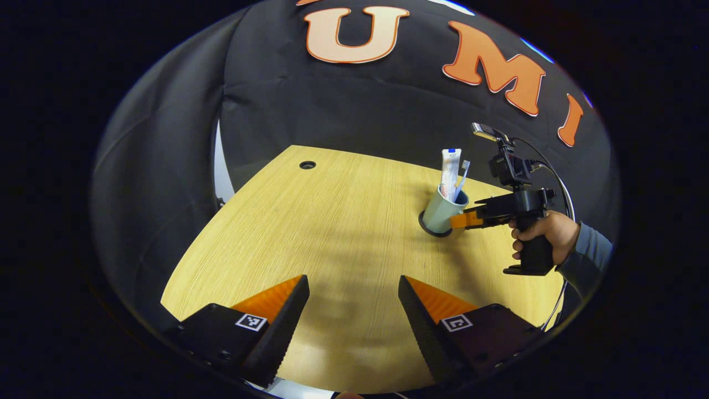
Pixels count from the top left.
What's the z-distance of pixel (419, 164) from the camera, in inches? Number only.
23.1

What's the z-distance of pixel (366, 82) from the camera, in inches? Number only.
15.5

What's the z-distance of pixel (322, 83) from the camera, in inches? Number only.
16.5

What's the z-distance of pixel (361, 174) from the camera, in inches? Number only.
20.4

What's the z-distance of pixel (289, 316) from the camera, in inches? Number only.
3.4

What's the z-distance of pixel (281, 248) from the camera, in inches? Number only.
12.4

